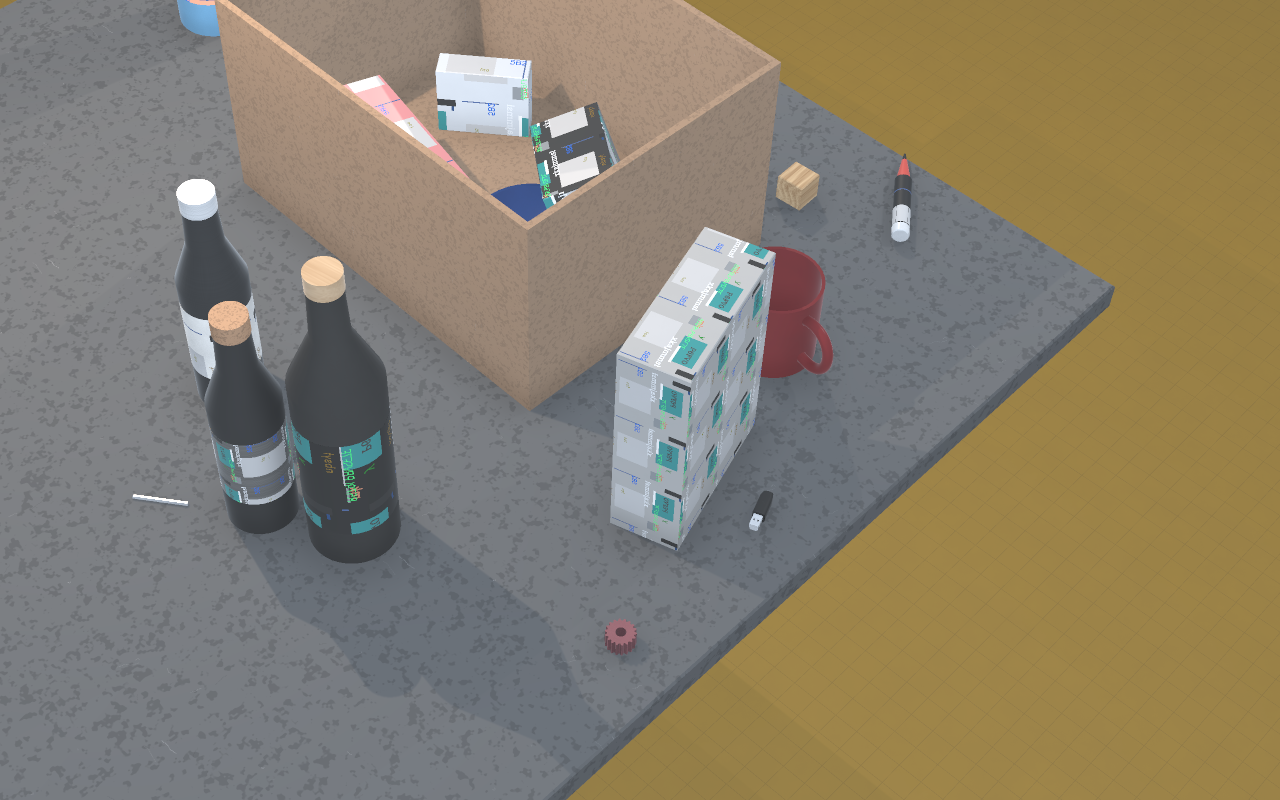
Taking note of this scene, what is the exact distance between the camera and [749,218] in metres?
1.78

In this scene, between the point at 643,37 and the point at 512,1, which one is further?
the point at 512,1

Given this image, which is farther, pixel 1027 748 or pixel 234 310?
pixel 1027 748

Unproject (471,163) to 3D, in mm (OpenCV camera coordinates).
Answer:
(-164, -231, 1883)

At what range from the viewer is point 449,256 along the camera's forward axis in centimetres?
163.5

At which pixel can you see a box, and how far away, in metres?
[689, 386], 1.434 metres

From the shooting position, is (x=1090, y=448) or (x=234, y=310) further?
(x=1090, y=448)

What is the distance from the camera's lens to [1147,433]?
2.50m

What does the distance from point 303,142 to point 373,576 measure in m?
0.41

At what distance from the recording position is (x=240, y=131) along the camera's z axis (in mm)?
1802

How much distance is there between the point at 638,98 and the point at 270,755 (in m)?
0.72

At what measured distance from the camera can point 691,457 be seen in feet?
4.97

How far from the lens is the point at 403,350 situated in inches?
67.90

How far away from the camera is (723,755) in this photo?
2.17m

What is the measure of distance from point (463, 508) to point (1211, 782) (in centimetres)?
102.6

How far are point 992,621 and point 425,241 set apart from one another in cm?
97.5

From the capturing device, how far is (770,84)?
5.478 ft

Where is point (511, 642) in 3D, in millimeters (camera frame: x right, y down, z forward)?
(-102, 192, 1527)

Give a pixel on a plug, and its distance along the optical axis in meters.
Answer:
(761, 509), 1.606 meters
